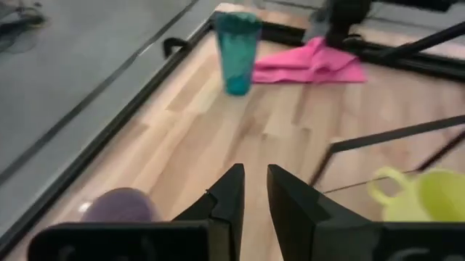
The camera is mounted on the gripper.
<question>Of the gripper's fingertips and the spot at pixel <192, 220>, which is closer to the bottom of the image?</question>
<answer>The spot at pixel <192, 220></answer>
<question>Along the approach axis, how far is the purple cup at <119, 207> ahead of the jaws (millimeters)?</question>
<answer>149 millimeters</answer>
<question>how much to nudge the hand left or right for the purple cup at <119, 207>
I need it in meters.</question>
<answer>Left 0.156 meters</answer>
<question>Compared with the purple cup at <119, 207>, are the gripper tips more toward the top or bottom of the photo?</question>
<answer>Top</answer>
